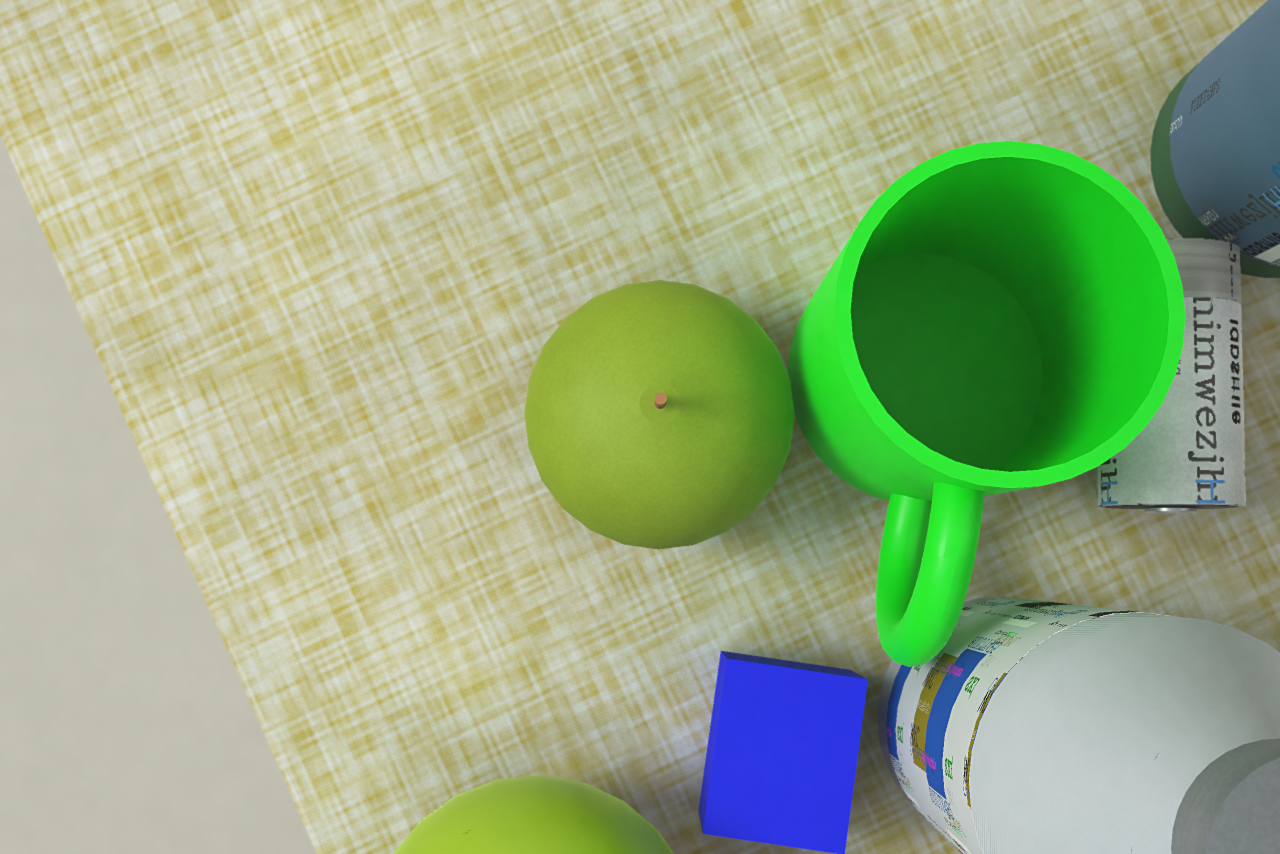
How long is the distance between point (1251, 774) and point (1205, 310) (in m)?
0.180

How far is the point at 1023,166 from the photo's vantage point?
0.984 ft

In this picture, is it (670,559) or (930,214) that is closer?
(930,214)

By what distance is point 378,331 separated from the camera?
1.283 feet

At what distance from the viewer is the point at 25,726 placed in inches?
39.41

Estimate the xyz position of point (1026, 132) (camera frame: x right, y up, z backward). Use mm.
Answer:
(97, 74, -394)

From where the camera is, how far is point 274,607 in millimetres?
386

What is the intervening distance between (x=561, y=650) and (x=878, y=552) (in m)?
0.081

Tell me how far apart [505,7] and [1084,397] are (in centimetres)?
17.4

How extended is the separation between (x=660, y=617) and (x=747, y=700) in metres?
0.040

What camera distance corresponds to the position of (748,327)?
0.347 meters

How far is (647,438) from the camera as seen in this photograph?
0.333 metres

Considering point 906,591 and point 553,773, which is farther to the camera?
point 553,773

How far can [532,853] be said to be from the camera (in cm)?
32.1

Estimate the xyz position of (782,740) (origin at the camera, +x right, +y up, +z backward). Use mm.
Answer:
(32, -70, -352)

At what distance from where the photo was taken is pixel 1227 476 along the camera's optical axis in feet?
1.169

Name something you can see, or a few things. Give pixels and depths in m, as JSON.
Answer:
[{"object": "mug", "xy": [981, 356], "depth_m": 0.386}]
